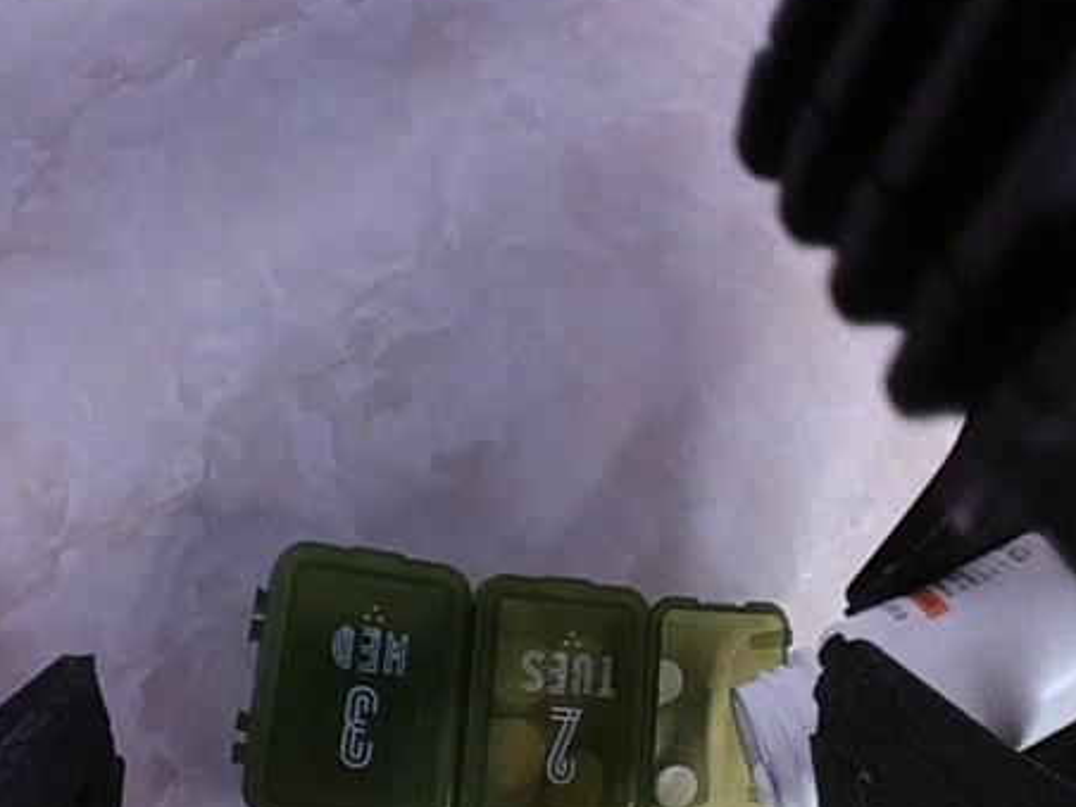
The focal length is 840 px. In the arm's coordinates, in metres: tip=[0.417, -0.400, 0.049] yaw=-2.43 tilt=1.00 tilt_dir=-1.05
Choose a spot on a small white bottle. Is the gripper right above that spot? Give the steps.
Small white bottle: at (1008, 634)
Spot straight below the gripper: (435, 708)
Error right in the picture ≈ 0.073 m
Error up in the picture ≈ 0.000 m
Picture right, in the arm's axes = (cos(yaw), sin(yaw)) = (cos(-2.43), sin(-2.43)) = (-0.757, -0.653)
Picture up, in the arm's axes = (-sin(yaw), cos(yaw)) = (0.653, -0.757)
Move = error right × picture right + error up × picture up = 0.073 × (-0.757, -0.653) + 0.000 × (0.653, -0.757) = (-0.055, -0.048) m
Target = tip + move = (0.417, -0.400) + (-0.055, -0.048) = (0.362, -0.448) m
Length of the move = √((-0.055)² + (-0.048)²) = 0.073 m
Lined up (within 0.02 m)? 0.073 ≥ 0.02, so no
